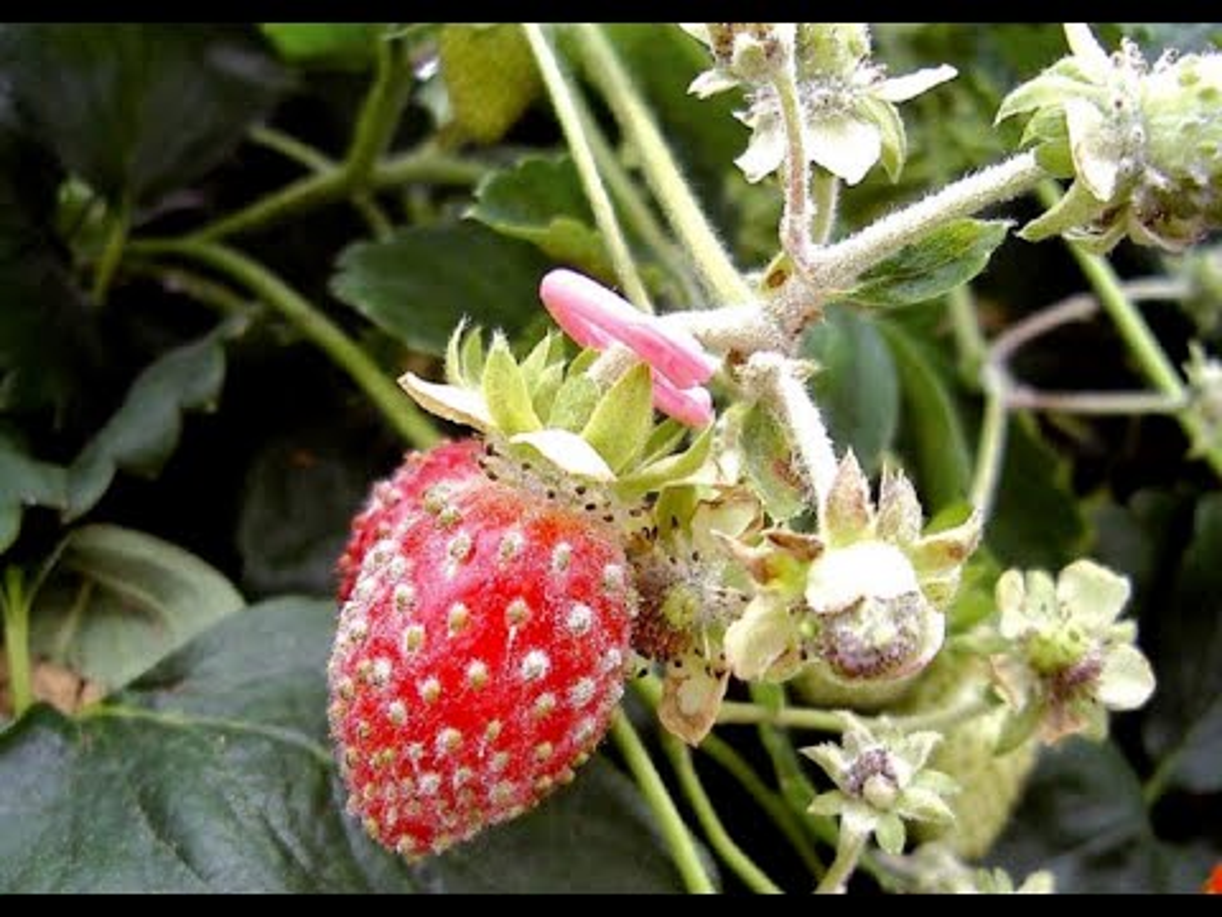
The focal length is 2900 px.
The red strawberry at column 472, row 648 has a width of 2.5 centimeters.
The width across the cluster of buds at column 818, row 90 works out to 2.1 centimeters.
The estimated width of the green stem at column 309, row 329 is 0.3 centimeters.
